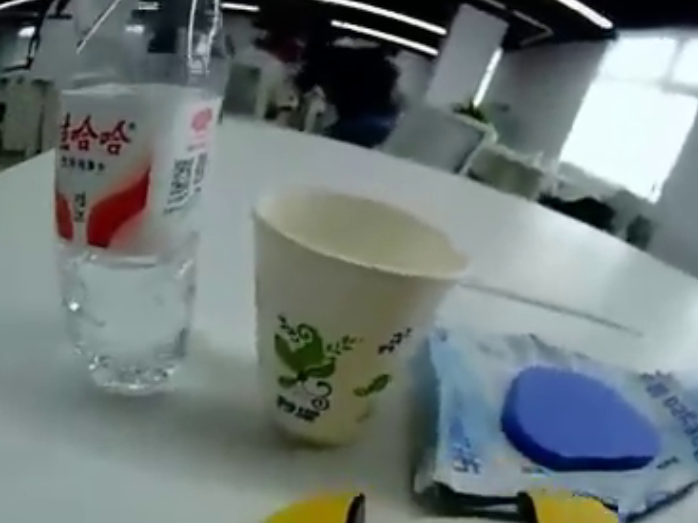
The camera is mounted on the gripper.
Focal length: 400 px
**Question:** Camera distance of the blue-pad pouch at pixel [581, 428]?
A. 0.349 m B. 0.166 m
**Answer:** B. 0.166 m

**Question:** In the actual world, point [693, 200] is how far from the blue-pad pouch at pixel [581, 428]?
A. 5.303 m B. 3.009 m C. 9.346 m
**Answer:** B. 3.009 m

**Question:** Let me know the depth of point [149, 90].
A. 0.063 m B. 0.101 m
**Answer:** B. 0.101 m

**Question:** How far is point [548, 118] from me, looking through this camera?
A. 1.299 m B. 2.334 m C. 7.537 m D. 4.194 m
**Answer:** D. 4.194 m

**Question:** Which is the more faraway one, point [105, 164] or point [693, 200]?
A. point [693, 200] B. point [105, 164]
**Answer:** A. point [693, 200]

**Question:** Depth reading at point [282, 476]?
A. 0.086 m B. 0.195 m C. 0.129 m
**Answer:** C. 0.129 m

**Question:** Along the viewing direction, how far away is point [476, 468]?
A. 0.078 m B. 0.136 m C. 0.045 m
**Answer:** B. 0.136 m

